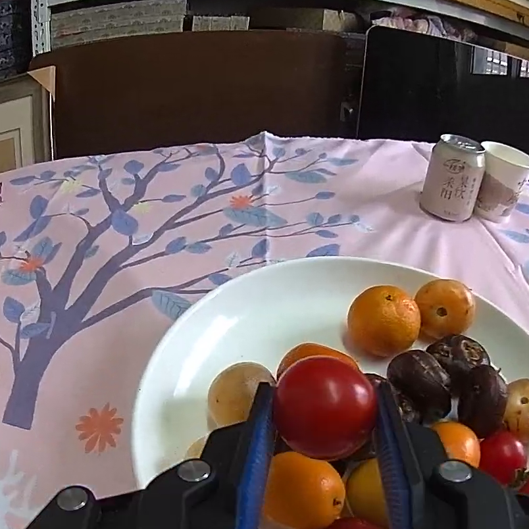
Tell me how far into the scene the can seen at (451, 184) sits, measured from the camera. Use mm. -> Roughly 424 millimetres.
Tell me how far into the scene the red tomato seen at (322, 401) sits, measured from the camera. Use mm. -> Roughly 106 millimetres.
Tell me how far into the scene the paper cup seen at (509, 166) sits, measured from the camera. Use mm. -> Roughly 411 millimetres.
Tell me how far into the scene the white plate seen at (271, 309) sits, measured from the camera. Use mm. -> Roughly 271 millimetres.
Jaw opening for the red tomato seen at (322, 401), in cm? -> Roughly 2.9 centimetres.
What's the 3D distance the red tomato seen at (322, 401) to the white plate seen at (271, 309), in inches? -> Roughly 6.7 inches.
